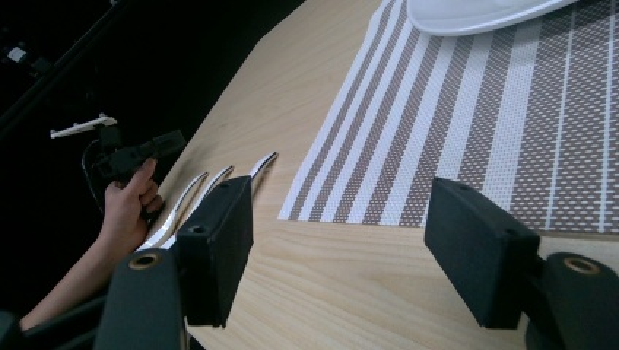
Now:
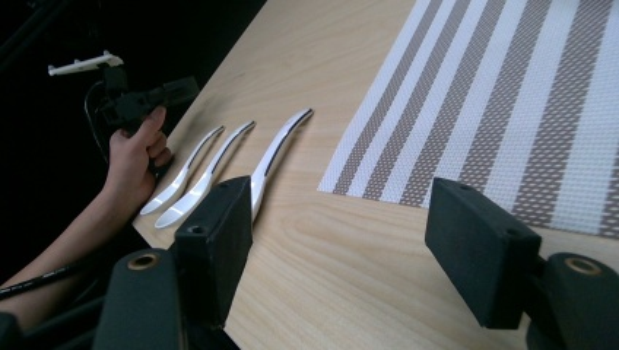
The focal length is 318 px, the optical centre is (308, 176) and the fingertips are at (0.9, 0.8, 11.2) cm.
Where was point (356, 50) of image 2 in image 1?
[312, 100]
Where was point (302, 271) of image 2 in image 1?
[277, 293]
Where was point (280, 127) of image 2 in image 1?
[252, 168]
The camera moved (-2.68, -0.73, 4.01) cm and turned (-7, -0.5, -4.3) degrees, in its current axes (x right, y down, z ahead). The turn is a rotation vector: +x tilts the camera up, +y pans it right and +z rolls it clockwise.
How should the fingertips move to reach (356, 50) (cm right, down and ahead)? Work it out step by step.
Same point in image 1: (312, 100)
Lens distortion: small
Corrected for the turn = (312, 100) rotated by (7, 0.5, 4.3) degrees = (322, 58)
Disparity in x = 322 - 356 = -34 px
Pixels from centre = 322 - 308 = 14 px
Depth = (focal length * move right - pixels from centre * move ahead) / disparity = (318 * (-2.68) - 14 * 4.01) / (-34) = (-852.24 - 56.14) / (-34) = -908.38 / (-34) = 26.7 cm
Right of the camera = (x - centre x) * depth / focal length = (356 - 308) * 26.7 / 318 = 4.0 cm
Down from the camera = (y - centre y) * depth / focal length = (50 - 176) * 26.7 / 318 = -10.6 cm
Offset = (right, down, depth) - fingertips = (4.0, -10.6, 26.7) - (0.9, 0.8, 11.2) = (3.1, -11.4, 15.5) cm
Between the fingers? no
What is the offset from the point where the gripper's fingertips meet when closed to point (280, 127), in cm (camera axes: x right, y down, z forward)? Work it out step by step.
Same point in image 1: (252, 168)
Lens distortion: small
Corrected for the turn = (252, 168) rotated by (7, 0.5, 4.3) degrees = (256, 125)
Disparity in x = 256 - 280 = -24 px
Pixels from centre = 256 - 308 = -52 px
Depth = (focal length * move right - pixels from centre * move ahead) / disparity = (318 * (-2.68) - (-52) * 4.01) / (-24) = (-852.24 - (-208.52)) / (-24) = -643.72 / (-24) = 26.8 cm
Right of the camera = (x - centre x) * depth / focal length = (280 - 308) * 26.8 / 318 = -2.4 cm
Down from the camera = (y - centre y) * depth / focal length = (127 - 176) * 26.8 / 318 = -4.1 cm
Offset = (right, down, depth) - fingertips = (-2.4, -4.1, 26.8) - (0.9, 0.8, 11.2) = (-3.3, -4.9, 15.6) cm
Between the fingers? no
